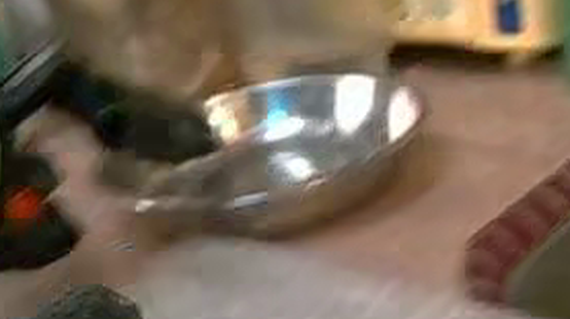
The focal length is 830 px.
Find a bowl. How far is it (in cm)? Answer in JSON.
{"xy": [313, 140], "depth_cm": 43.3}
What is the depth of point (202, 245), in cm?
33.6
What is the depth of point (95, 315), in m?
0.092
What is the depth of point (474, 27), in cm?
47.7
